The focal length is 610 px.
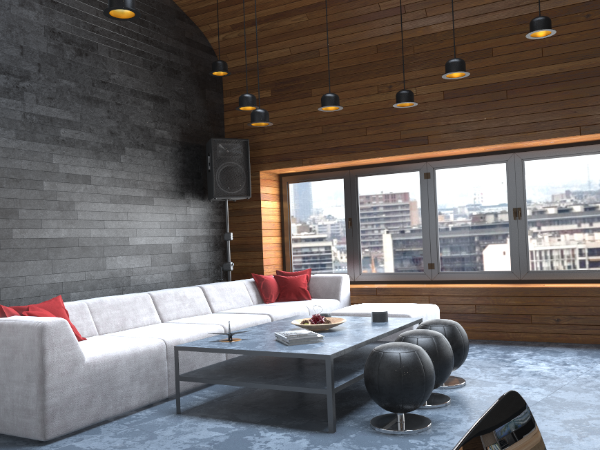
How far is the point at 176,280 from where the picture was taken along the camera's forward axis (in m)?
6.83

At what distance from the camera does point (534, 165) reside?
6.38 m

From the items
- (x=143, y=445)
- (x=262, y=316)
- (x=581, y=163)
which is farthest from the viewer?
(x=581, y=163)

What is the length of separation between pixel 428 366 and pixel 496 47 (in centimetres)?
397

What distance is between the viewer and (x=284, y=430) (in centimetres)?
345

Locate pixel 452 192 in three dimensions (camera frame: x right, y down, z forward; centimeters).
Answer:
(170, -37, 680)

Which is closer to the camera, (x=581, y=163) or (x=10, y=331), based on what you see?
(x=10, y=331)

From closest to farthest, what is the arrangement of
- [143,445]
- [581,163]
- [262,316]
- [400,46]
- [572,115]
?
[143,445] → [262,316] → [572,115] → [581,163] → [400,46]

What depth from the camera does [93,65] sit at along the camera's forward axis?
235 inches

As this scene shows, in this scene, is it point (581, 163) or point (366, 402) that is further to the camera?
point (581, 163)

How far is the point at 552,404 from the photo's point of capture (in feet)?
12.2

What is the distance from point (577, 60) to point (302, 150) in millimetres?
3052

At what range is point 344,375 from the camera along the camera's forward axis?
147 inches

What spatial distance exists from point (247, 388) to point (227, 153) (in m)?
3.25

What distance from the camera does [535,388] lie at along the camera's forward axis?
412 centimetres

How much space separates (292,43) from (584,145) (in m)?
3.41

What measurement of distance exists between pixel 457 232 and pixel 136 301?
3.59m

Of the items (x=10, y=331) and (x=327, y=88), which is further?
(x=327, y=88)

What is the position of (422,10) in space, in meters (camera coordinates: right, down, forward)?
(1.28, -2.24, 6.39)

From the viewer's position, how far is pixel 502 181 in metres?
6.53

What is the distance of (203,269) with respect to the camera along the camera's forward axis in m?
7.25

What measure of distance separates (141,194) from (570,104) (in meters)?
4.35

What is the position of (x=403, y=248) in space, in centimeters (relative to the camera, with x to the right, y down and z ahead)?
(120, 27, 708)
